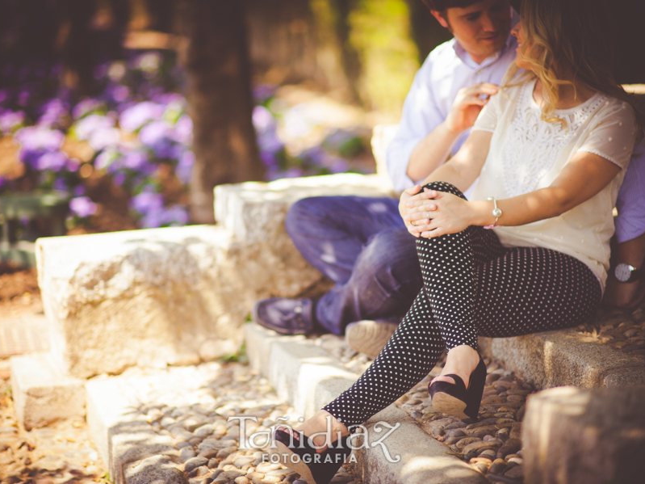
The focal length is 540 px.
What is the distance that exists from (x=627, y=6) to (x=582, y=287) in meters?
1.74

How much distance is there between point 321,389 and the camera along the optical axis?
6.93 feet

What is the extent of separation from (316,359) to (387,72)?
684 cm

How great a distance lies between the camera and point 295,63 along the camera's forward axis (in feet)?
40.9

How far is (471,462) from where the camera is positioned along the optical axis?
1653 mm

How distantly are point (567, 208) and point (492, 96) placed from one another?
0.60 m

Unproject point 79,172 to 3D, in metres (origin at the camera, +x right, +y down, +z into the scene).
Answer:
(-2.56, -0.73, 5.71)

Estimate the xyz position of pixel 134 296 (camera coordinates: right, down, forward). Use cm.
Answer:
(-92, 27, 265)

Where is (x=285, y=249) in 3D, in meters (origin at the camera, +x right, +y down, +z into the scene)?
(-0.20, 0.04, 2.96)

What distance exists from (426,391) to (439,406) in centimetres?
51

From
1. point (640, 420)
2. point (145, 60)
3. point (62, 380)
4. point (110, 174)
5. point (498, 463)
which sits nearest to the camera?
point (640, 420)

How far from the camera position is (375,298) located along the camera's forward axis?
234 cm

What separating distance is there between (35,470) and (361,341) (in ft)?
4.68

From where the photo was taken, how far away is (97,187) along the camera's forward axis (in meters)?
5.85

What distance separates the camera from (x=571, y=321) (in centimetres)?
201

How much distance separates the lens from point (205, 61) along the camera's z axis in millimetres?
4342

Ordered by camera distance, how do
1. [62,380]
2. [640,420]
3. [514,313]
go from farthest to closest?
[62,380] → [514,313] → [640,420]

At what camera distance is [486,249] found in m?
1.97

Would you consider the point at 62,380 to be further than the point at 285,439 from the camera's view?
Yes

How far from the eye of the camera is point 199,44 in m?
4.33

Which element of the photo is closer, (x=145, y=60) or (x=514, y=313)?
(x=514, y=313)

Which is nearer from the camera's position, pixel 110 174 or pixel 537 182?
pixel 537 182

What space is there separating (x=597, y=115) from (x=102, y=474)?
2349mm
